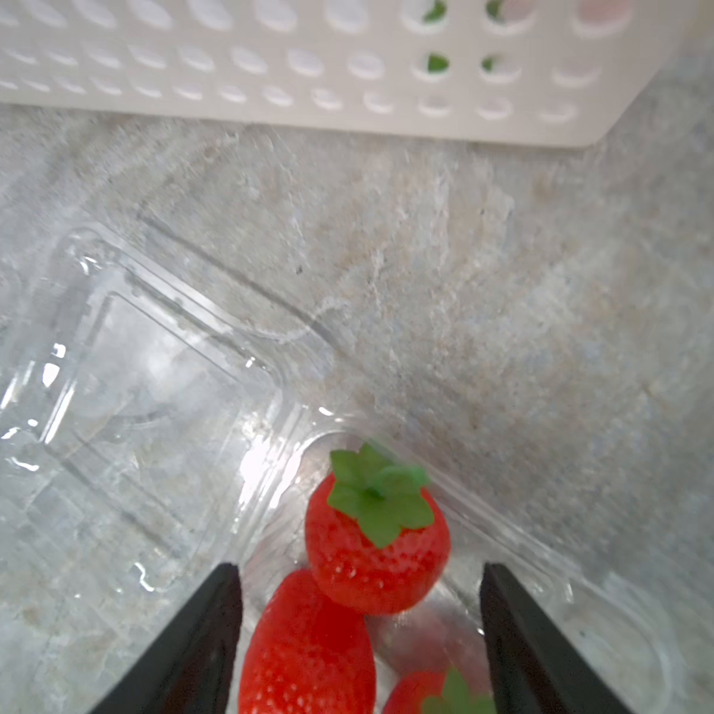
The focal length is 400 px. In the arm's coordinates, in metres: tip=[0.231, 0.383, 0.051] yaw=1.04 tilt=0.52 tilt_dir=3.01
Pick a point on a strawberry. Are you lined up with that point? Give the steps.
Strawberry: pixel (307, 670)
Where the gripper would land: (371, 581)
Error right in the picture ~ -0.018 m
Error up in the picture ~ -0.028 m
Picture right, in the arm's axes = (cos(yaw), sin(yaw)) = (cos(1.04), sin(1.04)) = (0.506, 0.862)
Picture up, in the arm's axes = (-sin(yaw), cos(yaw)) = (-0.862, 0.506)
Move = error right * picture right + error up * picture up = -0.018 * (0.506, 0.862) + (-0.028) * (-0.862, 0.506) = (0.015, -0.030) m
New position = tip + move = (0.231, 0.383) + (0.015, -0.030) = (0.246, 0.353) m
Length of the move = sqrt(0.015**2 + (-0.030)**2) = 0.034 m
Lined up (within 0.02 m)? 0.034 >= 0.02, so no
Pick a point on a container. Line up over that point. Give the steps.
Container: pixel (149, 444)
Where the gripper would land: (371, 581)
Error right in the picture ~ -0.094 m
Error up in the picture ~ 0.019 m
Picture right, in the arm's axes = (cos(yaw), sin(yaw)) = (cos(1.04), sin(1.04)) = (0.506, 0.862)
Picture up, in the arm's axes = (-sin(yaw), cos(yaw)) = (-0.862, 0.506)
Move = error right * picture right + error up * picture up = -0.094 * (0.506, 0.862) + 0.019 * (-0.862, 0.506) = (-0.064, -0.071) m
New position = tip + move = (0.231, 0.383) + (-0.064, -0.071) = (0.167, 0.312) m
Length of the move = sqrt((-0.064)**2 + (-0.071)**2) = 0.096 m
Lined up to begin with (within 0.02 m)? 0.096 >= 0.02, so no
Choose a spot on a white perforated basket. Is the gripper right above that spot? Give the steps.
White perforated basket: pixel (513, 70)
Where the gripper would land: (371, 581)
Error right in the picture ~ 0.032 m
Error up in the picture ~ 0.108 m
Picture right, in the arm's axes = (cos(yaw), sin(yaw)) = (cos(1.04), sin(1.04)) = (0.506, 0.862)
Picture up, in the arm's axes = (-sin(yaw), cos(yaw)) = (-0.862, 0.506)
Move = error right * picture right + error up * picture up = 0.032 * (0.506, 0.862) + 0.108 * (-0.862, 0.506) = (-0.077, 0.082) m
New position = tip + move = (0.231, 0.383) + (-0.077, 0.082) = (0.154, 0.465) m
Length of the move = sqrt((-0.077)**2 + 0.082**2) = 0.112 m
Lined up (within 0.02 m)? 0.112 >= 0.02, so no
